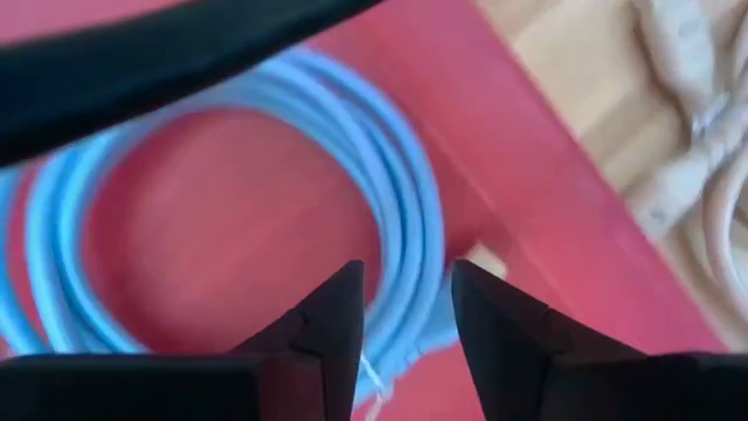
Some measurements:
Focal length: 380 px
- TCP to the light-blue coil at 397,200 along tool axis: 2.5cm
